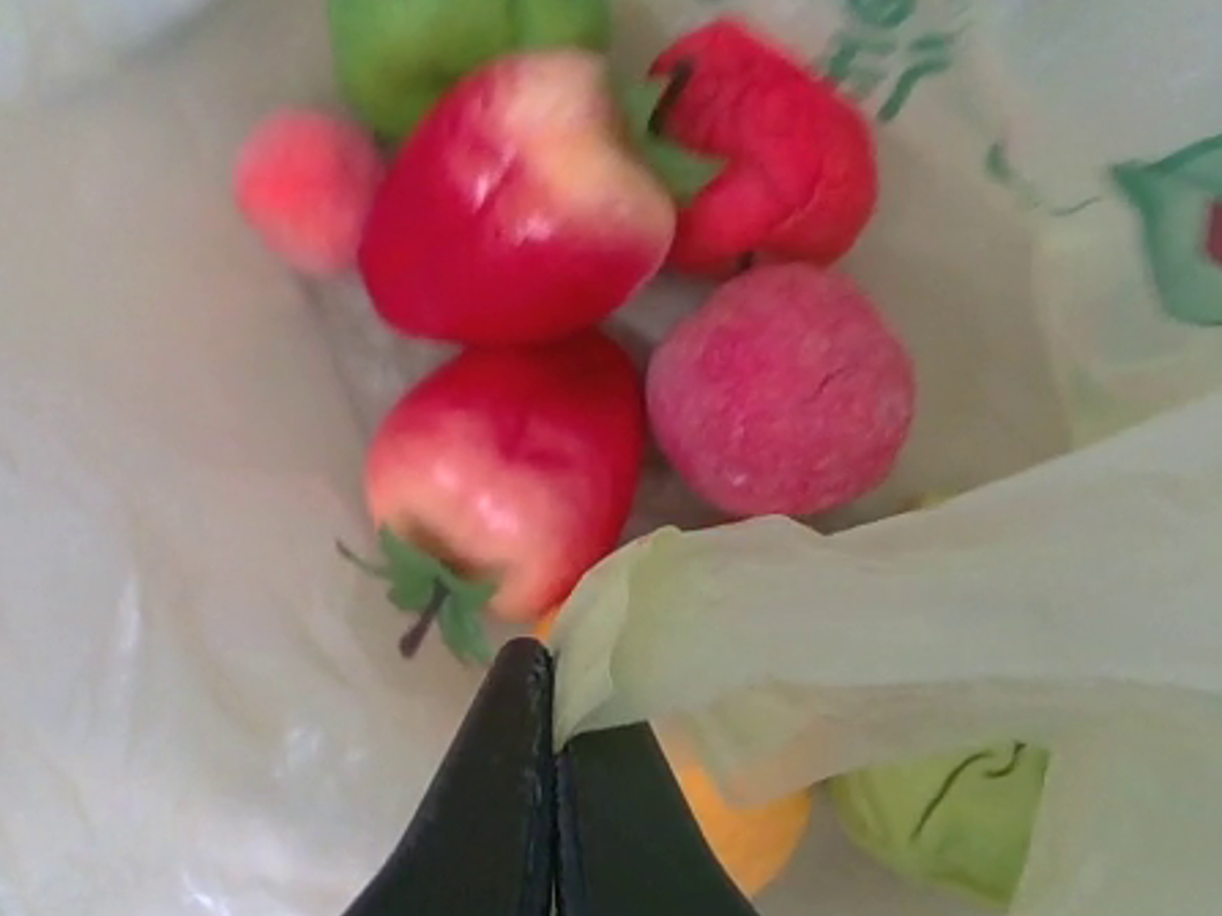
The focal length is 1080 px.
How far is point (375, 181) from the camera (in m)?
0.256
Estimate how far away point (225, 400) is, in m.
0.277
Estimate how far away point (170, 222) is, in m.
0.290
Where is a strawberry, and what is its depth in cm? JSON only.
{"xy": [509, 471], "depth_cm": 23.1}
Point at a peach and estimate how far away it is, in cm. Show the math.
Pixel: (783, 389)
Edges: (690, 486), (880, 312)
Apparent size = √((880 − 690)² + (486 − 312)²) = 258 px
Actual size ≈ 5.7 cm
Depth = focal length × actual size / apparent size = 1080 × 5.7 / 258 = 23.9 cm
